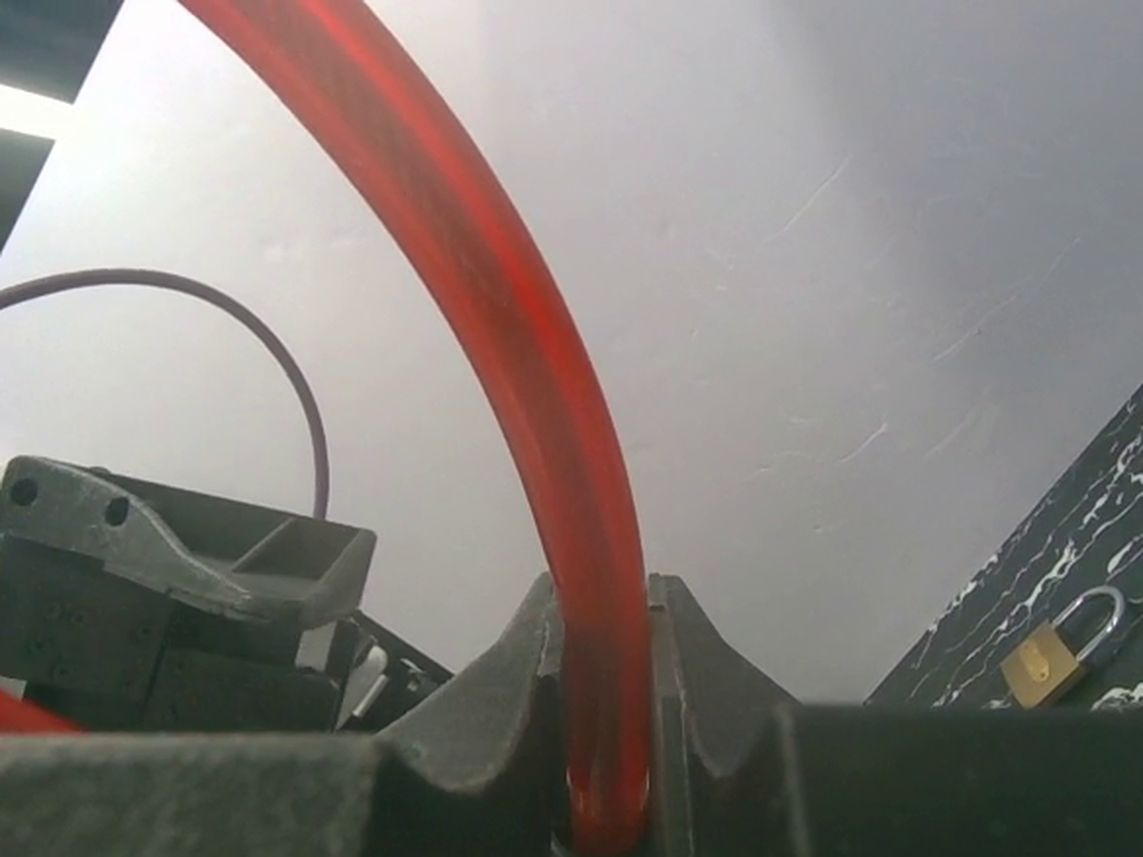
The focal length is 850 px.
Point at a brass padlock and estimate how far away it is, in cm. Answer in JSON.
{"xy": [1043, 667], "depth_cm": 58.6}
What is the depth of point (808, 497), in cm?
83.5
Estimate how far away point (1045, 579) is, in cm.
67.6
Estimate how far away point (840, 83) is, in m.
0.741
